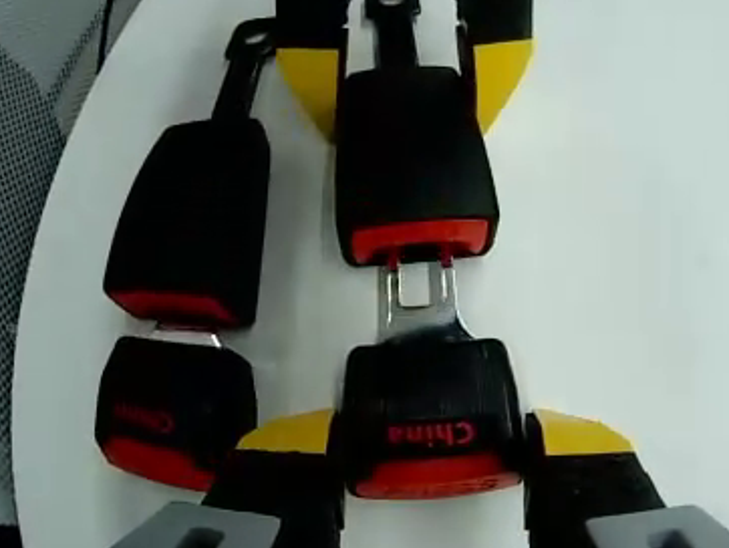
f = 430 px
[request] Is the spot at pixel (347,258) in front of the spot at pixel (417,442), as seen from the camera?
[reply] nope
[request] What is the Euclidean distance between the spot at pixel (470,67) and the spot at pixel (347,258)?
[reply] Straight line: 7.8 cm.
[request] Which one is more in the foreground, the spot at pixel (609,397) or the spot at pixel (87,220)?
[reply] The spot at pixel (609,397) is closer to the camera.
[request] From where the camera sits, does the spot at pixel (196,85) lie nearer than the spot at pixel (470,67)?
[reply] nope
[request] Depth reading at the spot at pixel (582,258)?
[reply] The depth is 14.9 cm.
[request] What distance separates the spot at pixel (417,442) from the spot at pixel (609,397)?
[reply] Somewhere around 7.4 cm.
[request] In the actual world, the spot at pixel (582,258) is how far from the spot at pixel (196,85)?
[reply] I'd say 19.7 cm.
